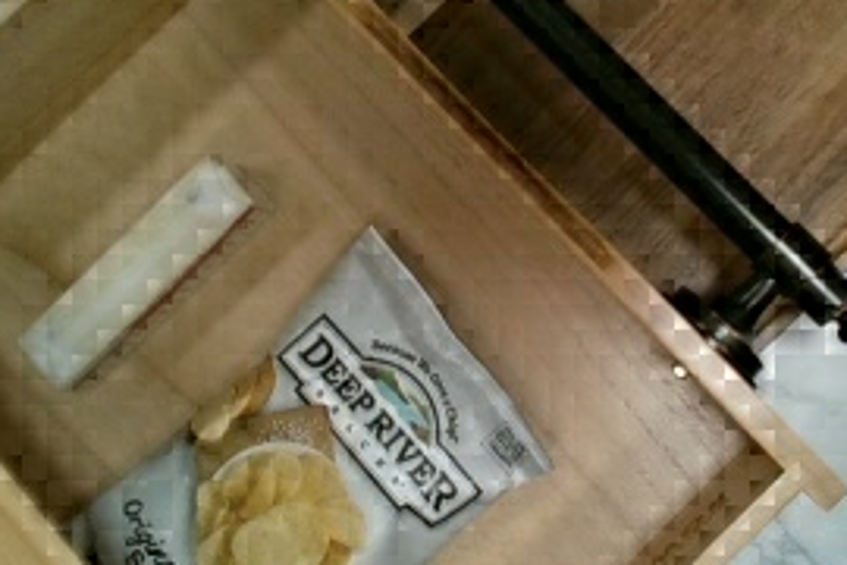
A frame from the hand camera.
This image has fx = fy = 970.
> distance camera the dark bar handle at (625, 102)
Close to 38.3 cm.
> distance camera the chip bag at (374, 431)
Close to 40.0 cm.
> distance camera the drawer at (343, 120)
Close to 44.9 cm.
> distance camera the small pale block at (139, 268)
Close to 41.6 cm.
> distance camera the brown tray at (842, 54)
Close to 44.7 cm.
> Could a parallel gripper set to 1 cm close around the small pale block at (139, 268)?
No
